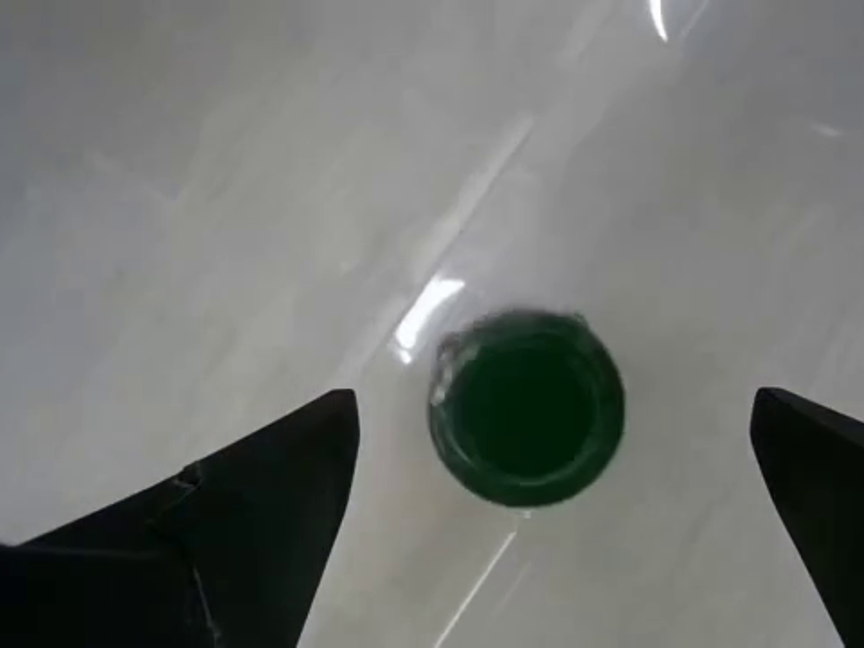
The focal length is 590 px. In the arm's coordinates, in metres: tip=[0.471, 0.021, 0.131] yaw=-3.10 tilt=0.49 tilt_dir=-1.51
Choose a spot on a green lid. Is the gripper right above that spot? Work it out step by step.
Green lid: pixel (526, 395)
Going straight down, the gripper lands at: (564, 419)
Offset right in the image: about -0.008 m
Offset up in the image: about 0.005 m
Image right, in the arm's axes = (cos(yaw), sin(yaw)) = (cos(-3.10), sin(-3.10)) = (-0.999, -0.042)
Image up, in the arm's axes = (-sin(yaw), cos(yaw)) = (0.042, -0.999)
Move = offset right * image right + offset up * image up = -0.008 * (-0.999, -0.042) + 0.005 * (0.042, -0.999) = (0.008, -0.005) m
New position = tip + move = (0.471, 0.021) + (0.008, -0.005) = (0.479, 0.016) m
Distance to move = sqrt(0.008^2 + (-0.005)^2) = 0.009 m
Lined up (within 0.02 m)? 0.009 < 0.02, so yes
